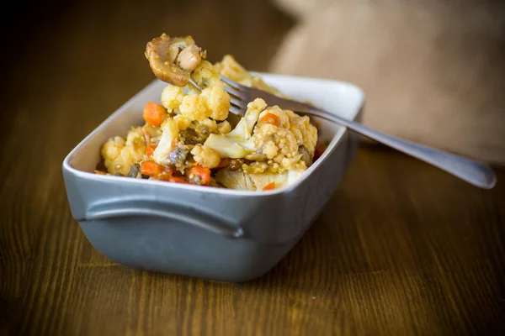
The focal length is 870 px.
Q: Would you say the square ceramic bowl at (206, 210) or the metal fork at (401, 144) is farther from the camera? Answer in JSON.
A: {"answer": "metal fork"}
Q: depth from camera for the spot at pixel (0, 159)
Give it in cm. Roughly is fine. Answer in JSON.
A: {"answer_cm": 63}
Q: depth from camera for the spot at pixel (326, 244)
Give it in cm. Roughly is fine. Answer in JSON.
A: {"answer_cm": 53}
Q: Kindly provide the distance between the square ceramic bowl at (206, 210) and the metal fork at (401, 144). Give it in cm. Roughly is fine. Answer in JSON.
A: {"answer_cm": 13}
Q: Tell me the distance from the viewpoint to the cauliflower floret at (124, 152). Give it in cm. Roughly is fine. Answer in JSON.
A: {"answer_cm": 49}
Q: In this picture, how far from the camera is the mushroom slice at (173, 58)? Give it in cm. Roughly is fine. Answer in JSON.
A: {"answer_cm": 48}
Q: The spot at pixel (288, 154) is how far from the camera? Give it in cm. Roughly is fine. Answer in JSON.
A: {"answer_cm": 47}
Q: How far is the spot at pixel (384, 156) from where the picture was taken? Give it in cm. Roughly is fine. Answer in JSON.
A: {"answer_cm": 65}
